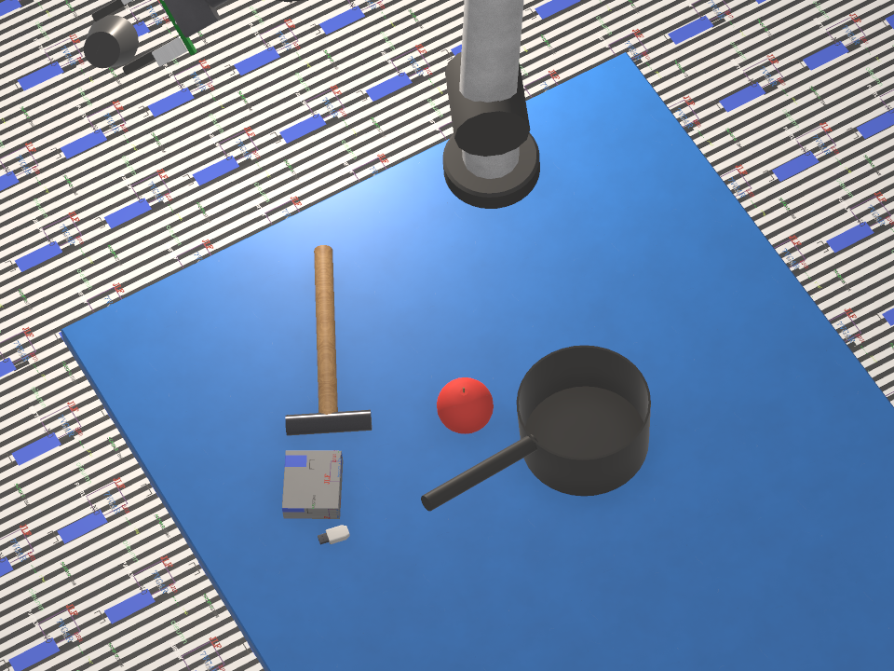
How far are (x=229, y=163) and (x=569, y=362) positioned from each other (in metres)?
1.244

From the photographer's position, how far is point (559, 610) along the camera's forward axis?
4.550 meters

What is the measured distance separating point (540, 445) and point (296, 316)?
0.427m

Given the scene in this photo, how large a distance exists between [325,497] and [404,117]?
4.265 ft

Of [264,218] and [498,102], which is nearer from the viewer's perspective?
[498,102]

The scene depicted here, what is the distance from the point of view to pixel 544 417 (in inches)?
184.95

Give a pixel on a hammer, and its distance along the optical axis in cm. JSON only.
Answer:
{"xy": [326, 362], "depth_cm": 473.3}

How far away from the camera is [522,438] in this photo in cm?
458.0

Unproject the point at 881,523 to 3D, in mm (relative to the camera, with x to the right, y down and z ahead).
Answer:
(548, 237, 4594)

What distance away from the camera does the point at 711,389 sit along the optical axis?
4.713 meters

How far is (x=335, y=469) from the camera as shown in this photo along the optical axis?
4644 millimetres

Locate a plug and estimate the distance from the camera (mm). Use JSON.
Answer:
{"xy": [334, 535], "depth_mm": 4612}

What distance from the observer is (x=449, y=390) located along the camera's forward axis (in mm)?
4658

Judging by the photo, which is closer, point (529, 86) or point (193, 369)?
point (193, 369)

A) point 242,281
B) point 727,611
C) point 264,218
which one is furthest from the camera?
point 264,218

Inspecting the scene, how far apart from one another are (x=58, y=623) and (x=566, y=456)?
1094mm

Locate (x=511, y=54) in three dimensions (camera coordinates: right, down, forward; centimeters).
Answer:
(8.3, -35.9, 465.0)

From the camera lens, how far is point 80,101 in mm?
5846

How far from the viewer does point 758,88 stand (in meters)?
5.793
